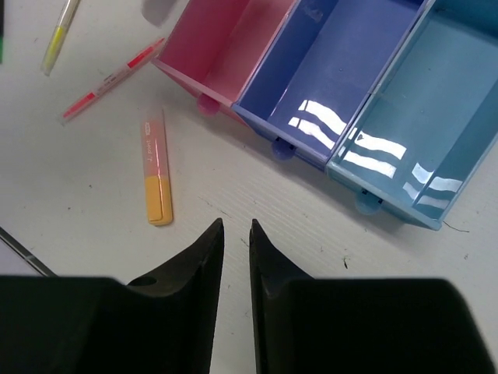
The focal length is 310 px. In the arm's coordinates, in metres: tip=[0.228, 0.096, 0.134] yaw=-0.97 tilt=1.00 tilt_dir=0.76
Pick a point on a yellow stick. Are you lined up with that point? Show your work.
Yellow stick: pixel (58, 35)
Spot straight below the gripper: (275, 223)
Error right in the picture ≈ -0.243 m
Error up in the picture ≈ 0.206 m
Picture right, in the arm's axes = (cos(yaw), sin(yaw)) = (cos(-0.97), sin(-0.97)) = (0.565, -0.825)
Picture up, in the arm's axes = (-sin(yaw), cos(yaw)) = (0.825, 0.565)
Move = error right · picture right + error up · picture up = -0.243 · (0.565, -0.825) + 0.206 · (0.825, 0.565) = (0.033, 0.317) m
Target = tip + move = (0.228, 0.096) + (0.033, 0.317) = (0.261, 0.413) m
Distance to move = √(0.033² + 0.317²) = 0.319 m
Lined up (within 0.02 m)? 0.319 ≥ 0.02, so no
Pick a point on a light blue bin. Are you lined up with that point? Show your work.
Light blue bin: pixel (405, 132)
Spot straight below the gripper: (275, 223)
Error right in the picture ≈ 0.106 m
Error up in the picture ≈ 0.074 m
Picture right, in the arm's axes = (cos(yaw), sin(yaw)) = (cos(-0.97), sin(-0.97)) = (0.565, -0.825)
Picture up, in the arm's axes = (-sin(yaw), cos(yaw)) = (0.825, 0.565)
Move = error right · picture right + error up · picture up = 0.106 · (0.565, -0.825) + 0.074 · (0.825, 0.565) = (0.121, -0.046) m
Target = tip + move = (0.228, 0.096) + (0.121, -0.046) = (0.349, 0.050) m
Distance to move = √(0.121² + (-0.046)²) = 0.129 m
Lined up (within 0.02 m)? 0.129 ≥ 0.02, so no
